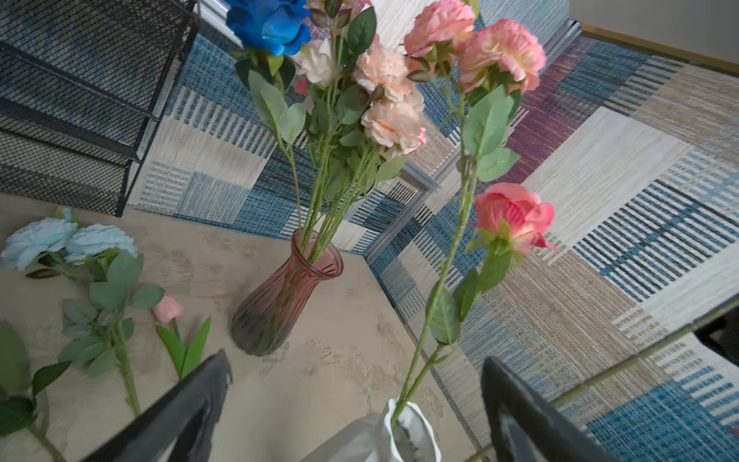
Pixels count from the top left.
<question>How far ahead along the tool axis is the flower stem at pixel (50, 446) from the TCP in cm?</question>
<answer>7.3 cm</answer>
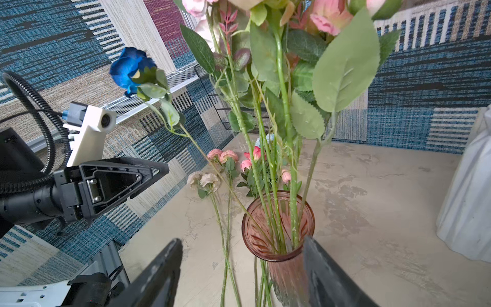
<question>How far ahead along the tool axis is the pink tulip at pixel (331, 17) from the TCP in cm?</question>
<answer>12.1 cm</answer>
